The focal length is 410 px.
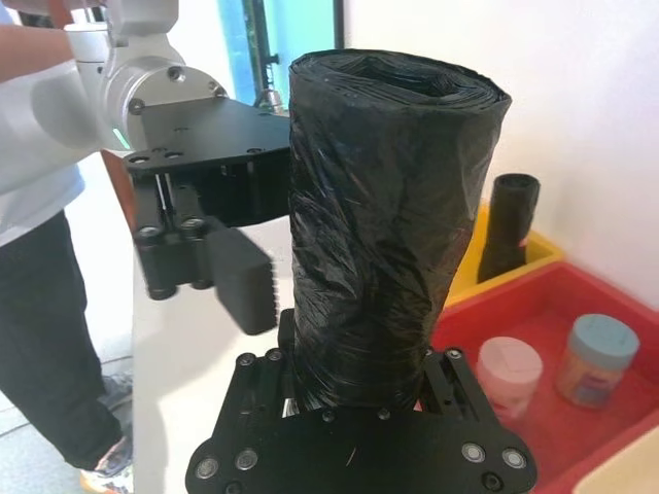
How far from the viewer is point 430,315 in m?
0.110

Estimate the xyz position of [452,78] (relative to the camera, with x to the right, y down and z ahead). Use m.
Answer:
(0.029, -0.040, 0.097)

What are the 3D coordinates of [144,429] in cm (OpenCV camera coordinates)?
(-18.9, 18.6, 40.7)

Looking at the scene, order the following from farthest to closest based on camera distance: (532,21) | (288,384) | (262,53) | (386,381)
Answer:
(262,53) > (532,21) > (288,384) > (386,381)

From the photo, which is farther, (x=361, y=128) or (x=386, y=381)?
(x=386, y=381)

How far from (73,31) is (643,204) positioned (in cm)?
48.1

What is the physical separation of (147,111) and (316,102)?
0.139 metres

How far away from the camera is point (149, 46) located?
8.47 inches

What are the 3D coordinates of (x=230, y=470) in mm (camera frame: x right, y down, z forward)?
(-25, 56, 101)

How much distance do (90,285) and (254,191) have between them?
75.71 inches

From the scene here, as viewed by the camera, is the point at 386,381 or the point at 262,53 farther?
the point at 262,53

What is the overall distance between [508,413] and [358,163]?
333 mm

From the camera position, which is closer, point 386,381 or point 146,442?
point 386,381

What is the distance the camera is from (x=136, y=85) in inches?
7.50

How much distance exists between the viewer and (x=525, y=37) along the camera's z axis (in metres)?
0.448

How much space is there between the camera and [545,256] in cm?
47.9

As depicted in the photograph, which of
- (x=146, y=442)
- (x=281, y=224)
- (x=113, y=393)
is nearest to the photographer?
(x=146, y=442)

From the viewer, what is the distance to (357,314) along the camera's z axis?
0.346ft

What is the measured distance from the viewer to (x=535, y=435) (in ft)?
1.191

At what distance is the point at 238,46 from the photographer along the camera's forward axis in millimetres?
2264

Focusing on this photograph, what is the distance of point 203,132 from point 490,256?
0.395 m

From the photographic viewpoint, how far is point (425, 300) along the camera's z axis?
0.341 feet
